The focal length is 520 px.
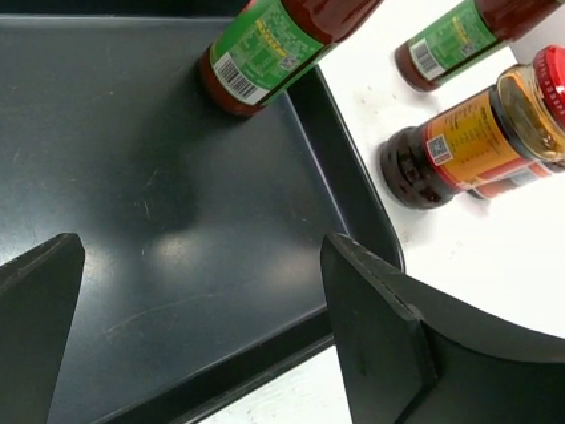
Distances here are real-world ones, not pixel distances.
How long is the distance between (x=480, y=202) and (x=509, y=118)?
164 millimetres

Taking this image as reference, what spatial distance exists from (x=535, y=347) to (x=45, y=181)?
0.23 m

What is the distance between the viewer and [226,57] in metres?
0.30

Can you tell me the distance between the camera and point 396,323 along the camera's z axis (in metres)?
0.09

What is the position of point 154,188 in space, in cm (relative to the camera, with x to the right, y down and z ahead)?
(-7.0, -1.3, 27.8)

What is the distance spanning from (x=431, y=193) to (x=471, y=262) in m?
0.09

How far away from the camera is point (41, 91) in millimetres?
253

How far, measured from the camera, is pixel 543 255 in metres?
0.53

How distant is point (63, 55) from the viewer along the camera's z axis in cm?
26.8

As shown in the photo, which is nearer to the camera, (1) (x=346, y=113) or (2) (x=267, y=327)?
(2) (x=267, y=327)

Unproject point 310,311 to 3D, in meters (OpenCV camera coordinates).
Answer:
(0.016, 0.059, 0.317)

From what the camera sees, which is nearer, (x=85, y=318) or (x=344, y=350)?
(x=344, y=350)

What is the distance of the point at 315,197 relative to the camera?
1.164ft

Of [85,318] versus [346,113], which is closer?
[85,318]

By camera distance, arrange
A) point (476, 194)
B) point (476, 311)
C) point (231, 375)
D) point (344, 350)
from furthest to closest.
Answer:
point (476, 194) → point (231, 375) → point (344, 350) → point (476, 311)

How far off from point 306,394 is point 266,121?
173 millimetres

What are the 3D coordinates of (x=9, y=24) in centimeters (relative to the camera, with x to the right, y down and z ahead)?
(-14.4, -9.9, 25.3)

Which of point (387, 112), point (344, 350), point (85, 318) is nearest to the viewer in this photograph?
point (344, 350)

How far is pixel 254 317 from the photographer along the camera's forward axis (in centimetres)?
29.0

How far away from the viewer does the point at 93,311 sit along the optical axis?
0.23 meters

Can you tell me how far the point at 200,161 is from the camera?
0.993ft

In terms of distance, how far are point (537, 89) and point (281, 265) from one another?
0.601 feet

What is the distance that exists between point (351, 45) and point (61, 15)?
253mm
